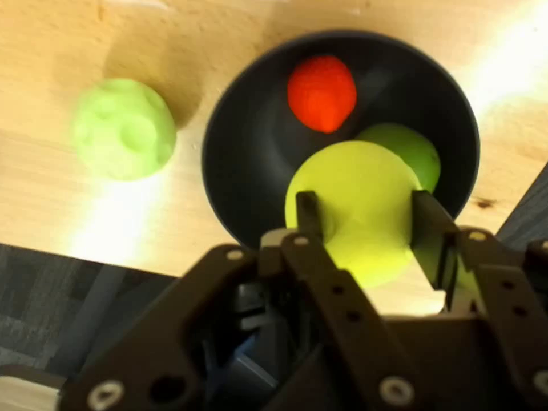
How much distance lies between the yellow ball-shaped toy @ (x=353, y=166) and the point at (x=517, y=265), point to point in centimetres? Answer in JSON.
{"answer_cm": 7.8}
i need the depth for the point at (x=406, y=366)
(Unit: centimetres) Answer in JSON.
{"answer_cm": 6.9}
Compute the depth of the yellow ball-shaped toy @ (x=353, y=166) in camera coordinates. (Unit: centimetres) Answer in JSON.
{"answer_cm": 16.9}
At what distance from the camera does the point at (x=517, y=265) appear in centimetres? Answer in JSON.
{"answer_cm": 10.6}
Could you estimate how far the point at (x=17, y=260) is from the camera in centimetres? Answer in JSON.
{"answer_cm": 166.5}
Tell me which of the point at (x=34, y=253) and the point at (x=494, y=252) sits nearer to the lens. Answer in JSON.
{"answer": "point at (x=494, y=252)"}
Give me the depth of the point at (x=519, y=40). (Unit: centimetres) Answer in JSON.
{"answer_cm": 25.7}
distance from camera to the point at (x=85, y=378) in centimetres? Answer in JSON.
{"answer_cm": 8.0}
